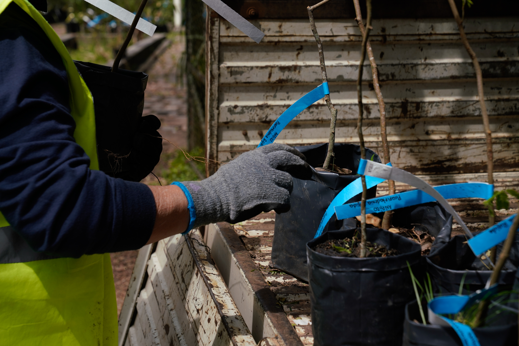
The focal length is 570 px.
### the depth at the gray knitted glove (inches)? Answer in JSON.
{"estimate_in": 34.8}

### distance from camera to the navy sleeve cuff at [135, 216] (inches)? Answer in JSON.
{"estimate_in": 31.6}

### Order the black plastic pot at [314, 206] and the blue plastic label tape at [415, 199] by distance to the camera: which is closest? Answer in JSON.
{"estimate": "blue plastic label tape"}

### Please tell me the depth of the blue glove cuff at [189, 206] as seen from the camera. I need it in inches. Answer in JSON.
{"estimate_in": 33.9}

